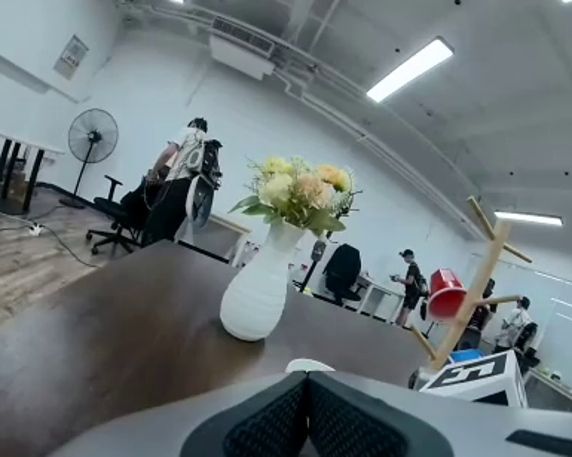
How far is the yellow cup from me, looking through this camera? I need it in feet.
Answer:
not found
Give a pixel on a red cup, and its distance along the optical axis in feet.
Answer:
(444, 296), 0.9 ft
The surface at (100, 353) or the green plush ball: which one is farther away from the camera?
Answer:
can't see any green plush ball
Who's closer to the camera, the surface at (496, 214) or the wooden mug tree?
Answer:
wooden mug tree
